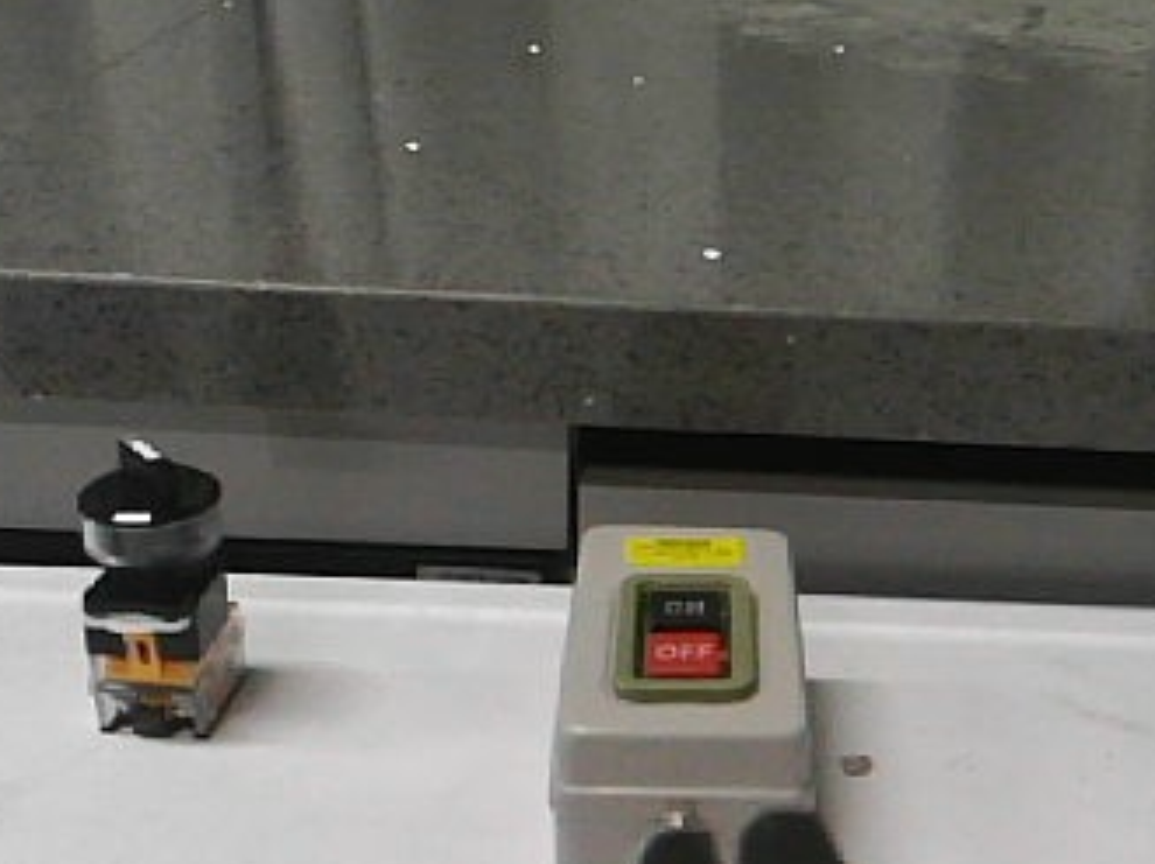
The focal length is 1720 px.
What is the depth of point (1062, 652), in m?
0.52
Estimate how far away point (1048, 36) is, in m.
0.91
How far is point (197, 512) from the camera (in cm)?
43.3
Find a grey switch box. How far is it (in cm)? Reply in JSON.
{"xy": [680, 732], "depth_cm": 37.9}
